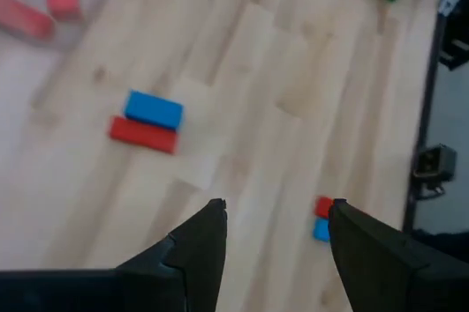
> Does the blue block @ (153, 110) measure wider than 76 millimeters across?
no
